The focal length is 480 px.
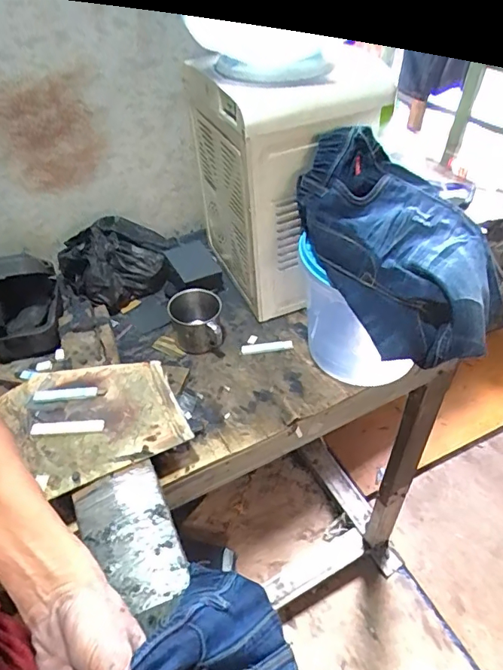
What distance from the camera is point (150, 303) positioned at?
89.9cm

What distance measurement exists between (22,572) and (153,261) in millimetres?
591

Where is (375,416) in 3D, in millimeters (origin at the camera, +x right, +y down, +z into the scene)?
(411, 271, 1594)

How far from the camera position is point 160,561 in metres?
0.501

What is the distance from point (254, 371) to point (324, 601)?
2.774ft

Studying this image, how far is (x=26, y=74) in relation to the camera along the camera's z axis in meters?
0.812

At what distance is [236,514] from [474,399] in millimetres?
896

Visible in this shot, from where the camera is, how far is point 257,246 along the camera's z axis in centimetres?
72.1

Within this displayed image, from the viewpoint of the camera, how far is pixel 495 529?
138.1 centimetres

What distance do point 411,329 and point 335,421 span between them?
26.1 cm

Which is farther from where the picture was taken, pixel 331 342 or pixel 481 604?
pixel 481 604

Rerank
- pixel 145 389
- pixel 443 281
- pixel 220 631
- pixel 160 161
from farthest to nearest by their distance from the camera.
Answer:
1. pixel 160 161
2. pixel 145 389
3. pixel 443 281
4. pixel 220 631

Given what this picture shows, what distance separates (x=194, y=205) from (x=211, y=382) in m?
0.458

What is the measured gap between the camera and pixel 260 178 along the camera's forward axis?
0.657 m

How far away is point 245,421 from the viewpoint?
2.236ft

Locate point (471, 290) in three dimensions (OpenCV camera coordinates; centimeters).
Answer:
(24.4, -5.0, 53.2)

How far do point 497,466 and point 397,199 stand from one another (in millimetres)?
1239

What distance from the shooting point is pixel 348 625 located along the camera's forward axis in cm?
122.6

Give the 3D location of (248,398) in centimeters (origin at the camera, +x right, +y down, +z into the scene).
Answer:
(-0.5, 9.5, 71.6)

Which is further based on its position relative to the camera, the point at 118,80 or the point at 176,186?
the point at 176,186

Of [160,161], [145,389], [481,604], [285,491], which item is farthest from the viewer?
[285,491]

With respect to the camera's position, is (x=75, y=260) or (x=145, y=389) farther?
(x=75, y=260)

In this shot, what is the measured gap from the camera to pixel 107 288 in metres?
0.835
